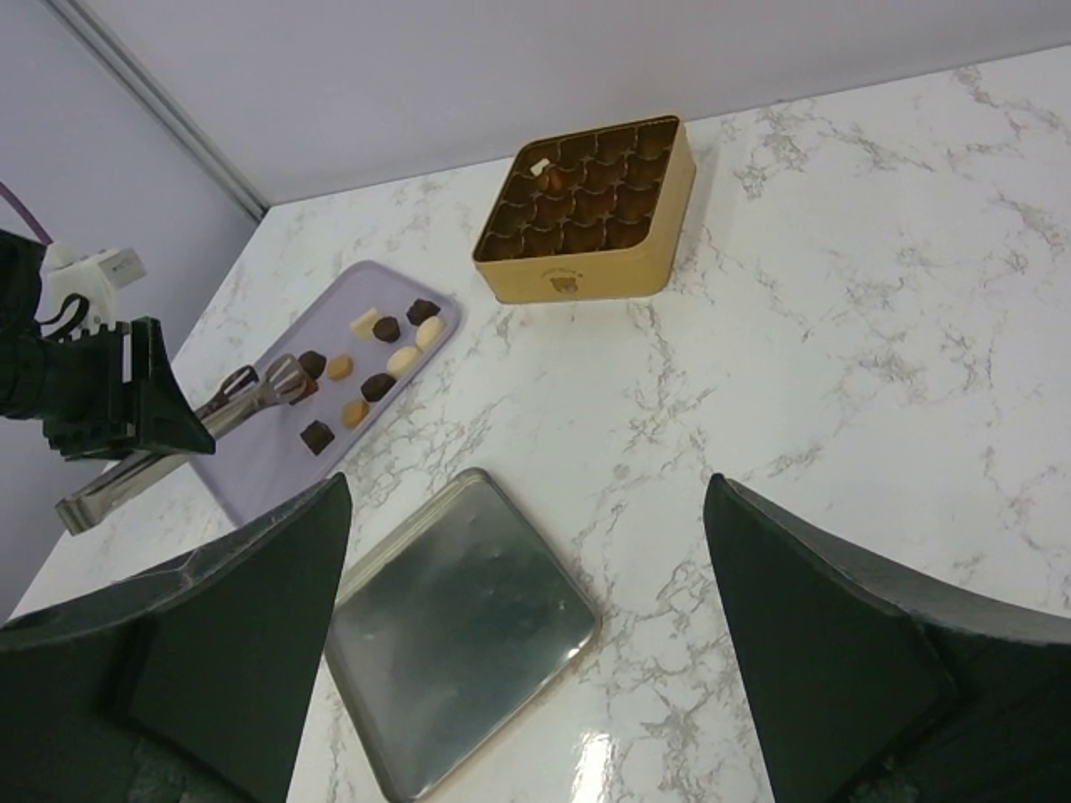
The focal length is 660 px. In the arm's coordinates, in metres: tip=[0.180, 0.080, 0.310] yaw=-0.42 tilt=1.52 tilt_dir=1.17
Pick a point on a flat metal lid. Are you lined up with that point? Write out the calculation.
Flat metal lid: pixel (461, 628)
Going straight down, the gripper lands at: (746, 731)
Error right in the picture ≈ -0.187 m
Error up in the picture ≈ 0.084 m
Picture right, in the arm's axes = (cos(yaw), sin(yaw)) = (cos(-0.42), sin(-0.42)) = (0.913, -0.408)
Picture up, in the arm's axes = (-sin(yaw), cos(yaw)) = (0.408, 0.913)
Move = error right * picture right + error up * picture up = -0.187 * (0.913, -0.408) + 0.084 * (0.408, 0.913) = (-0.136, 0.153) m
New position = tip + move = (0.180, 0.080) + (-0.136, 0.153) = (0.044, 0.233) m
Length of the move = sqrt((-0.136)^2 + 0.153^2) = 0.205 m
Lined up (within 0.02 m)? 0.205 >= 0.02, so no
